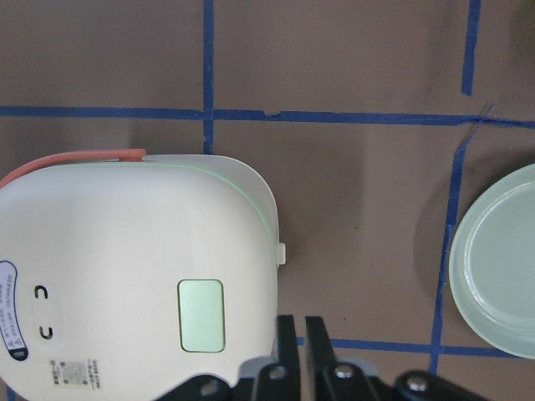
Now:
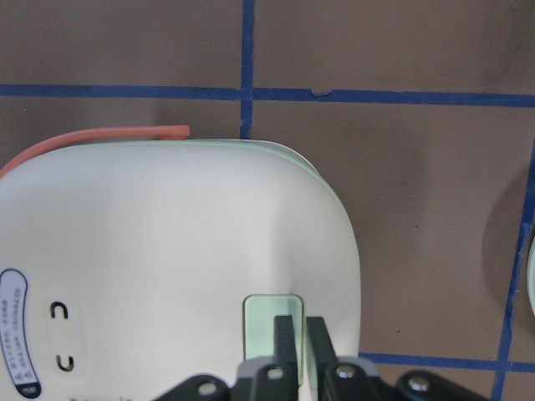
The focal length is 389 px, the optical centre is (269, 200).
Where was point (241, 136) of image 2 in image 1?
[204, 150]
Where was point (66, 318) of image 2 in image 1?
[46, 298]
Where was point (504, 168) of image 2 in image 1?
[429, 177]
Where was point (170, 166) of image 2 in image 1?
[123, 182]
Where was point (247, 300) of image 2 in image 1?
[180, 283]
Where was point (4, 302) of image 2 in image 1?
[0, 285]
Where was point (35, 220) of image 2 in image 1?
[21, 223]
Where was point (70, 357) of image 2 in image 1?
[50, 328]
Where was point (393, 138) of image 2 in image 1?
[333, 152]
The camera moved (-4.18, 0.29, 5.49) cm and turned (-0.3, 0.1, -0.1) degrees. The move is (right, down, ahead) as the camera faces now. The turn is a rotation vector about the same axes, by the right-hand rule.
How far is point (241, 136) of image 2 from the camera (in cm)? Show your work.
Match in image 1: (204, 150)
Lens distortion: small
Without the rotation = (204, 150) rotated by (0.3, -0.1, 0.1) degrees = (203, 148)
Parallax in x = 203 - 241 = -38 px
Pixels from centre = 203 - 269 = -66 px
Depth = (focal length × move right - pixels from centre × move ahead) / parallax = (389 × (-4.18) - (-66) × 5.49) / (-38) = (-1626.02 - (-362.34)) / (-38) = -1263.68 / (-38) = 33.3 cm
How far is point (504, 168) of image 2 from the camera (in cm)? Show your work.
Match in image 1: (429, 177)
Lens distortion: small
Without the rotation = (429, 177) rotated by (0.3, -0.1, 0.1) degrees = (428, 175)
Parallax in x = 428 - 504 = -76 px
Pixels from centre = 428 - 269 = 159 px
Depth = (focal length × move right - pixels from centre × move ahead) / parallax = (389 × (-4.18) - 159 × 5.49) / (-76) = (-1626.02 - 872.91) / (-76) = -2498.93 / (-76) = 32.9 cm
